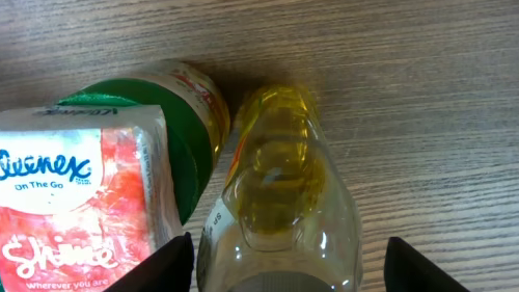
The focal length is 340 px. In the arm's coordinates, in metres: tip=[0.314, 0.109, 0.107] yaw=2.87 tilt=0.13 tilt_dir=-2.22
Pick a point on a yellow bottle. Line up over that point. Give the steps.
Yellow bottle: pixel (281, 235)
Where the gripper would land: (287, 253)
Gap right in the picture ≈ -0.002 m
Gap up in the picture ≈ 0.005 m
Picture right, in the arm's axes = (cos(yaw), sin(yaw)) = (cos(2.87), sin(2.87)) = (-0.963, 0.268)
Picture up, in the arm's axes = (-sin(yaw), cos(yaw)) = (-0.268, -0.963)
Move = gap right × picture right + gap up × picture up = -0.002 × (-0.963, 0.268) + 0.005 × (-0.268, -0.963) = (0.001, -0.005) m
Goal = tip + move = (0.314, 0.109) + (0.001, -0.005) = (0.315, 0.104) m
Length of the move = √(0.001² + (-0.005)²) = 0.005 m
Lined up to begin with (within 0.02 m)? 0.005 < 0.02, so yes
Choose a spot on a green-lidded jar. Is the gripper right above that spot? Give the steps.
Green-lidded jar: pixel (170, 86)
Where the gripper would land: (287, 253)
Gap right in the picture ≈ -0.047 m
Gap up in the picture ≈ 0.036 m
Picture right, in the arm's axes = (cos(yaw), sin(yaw)) = (cos(2.87), sin(2.87)) = (-0.963, 0.268)
Picture up, in the arm's axes = (-sin(yaw), cos(yaw)) = (-0.268, -0.963)
Move = gap right × picture right + gap up × picture up = -0.047 × (-0.963, 0.268) + 0.036 × (-0.268, -0.963) = (0.036, -0.047) m
Goal = tip + move = (0.314, 0.109) + (0.036, -0.047) = (0.350, 0.062) m
Length of the move = √(0.036² + (-0.047)²) = 0.059 m
Lined up (within 0.02 m)? 0.059 ≥ 0.02, so no
